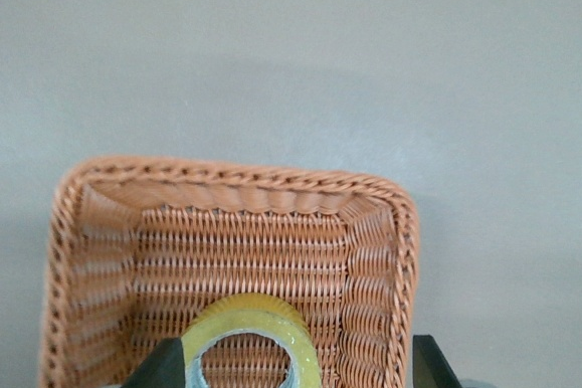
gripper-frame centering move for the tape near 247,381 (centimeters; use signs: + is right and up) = -5, -11
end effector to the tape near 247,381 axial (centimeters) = 15
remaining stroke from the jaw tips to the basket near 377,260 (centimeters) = 14
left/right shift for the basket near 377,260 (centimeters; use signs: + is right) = 5
